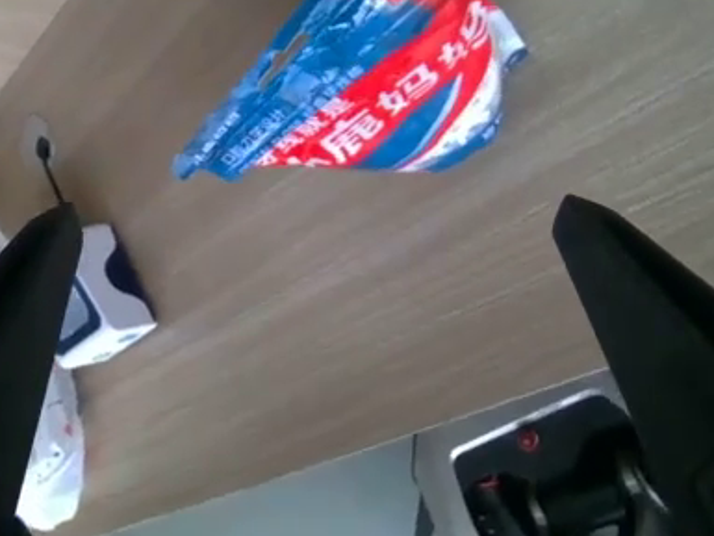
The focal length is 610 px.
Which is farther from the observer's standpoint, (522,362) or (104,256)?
(104,256)

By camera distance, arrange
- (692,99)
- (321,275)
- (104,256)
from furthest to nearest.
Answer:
(104,256)
(321,275)
(692,99)

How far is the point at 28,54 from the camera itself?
0.567 m

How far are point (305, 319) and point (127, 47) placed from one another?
28.9cm

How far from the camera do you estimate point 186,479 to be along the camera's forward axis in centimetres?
54.9

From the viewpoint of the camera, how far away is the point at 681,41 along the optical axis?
34.0cm

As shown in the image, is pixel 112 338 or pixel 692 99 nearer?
pixel 692 99

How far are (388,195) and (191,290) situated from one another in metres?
0.200

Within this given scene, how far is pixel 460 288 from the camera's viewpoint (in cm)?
40.8

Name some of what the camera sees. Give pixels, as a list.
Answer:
- pouch (353,60)

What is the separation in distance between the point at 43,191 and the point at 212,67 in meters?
0.257

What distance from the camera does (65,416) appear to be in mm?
597

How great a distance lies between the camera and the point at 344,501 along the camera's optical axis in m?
1.384

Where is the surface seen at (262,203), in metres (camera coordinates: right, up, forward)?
(-0.074, 0.051, 0.468)

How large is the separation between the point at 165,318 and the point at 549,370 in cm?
32.1

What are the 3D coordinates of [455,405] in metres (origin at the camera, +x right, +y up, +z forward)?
(0.064, -0.092, 0.424)

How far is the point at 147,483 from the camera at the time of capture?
574 mm

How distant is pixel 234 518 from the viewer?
1.526 metres
